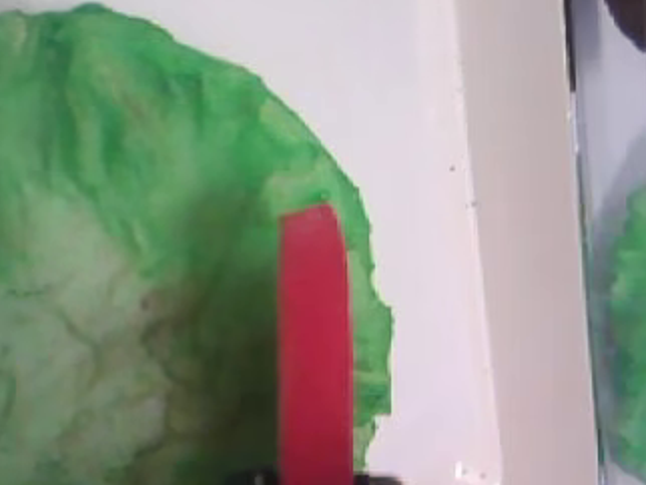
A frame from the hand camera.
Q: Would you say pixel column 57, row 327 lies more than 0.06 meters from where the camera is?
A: yes
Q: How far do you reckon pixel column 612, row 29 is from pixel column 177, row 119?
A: 0.129 meters
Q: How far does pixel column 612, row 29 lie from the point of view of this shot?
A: 0.242 meters
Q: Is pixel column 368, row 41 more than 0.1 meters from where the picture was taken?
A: yes
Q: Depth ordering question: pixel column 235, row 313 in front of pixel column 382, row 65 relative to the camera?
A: yes
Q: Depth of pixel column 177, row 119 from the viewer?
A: 0.159 meters
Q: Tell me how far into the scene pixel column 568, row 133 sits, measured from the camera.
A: 0.212 meters
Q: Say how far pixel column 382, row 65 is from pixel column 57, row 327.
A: 0.090 meters
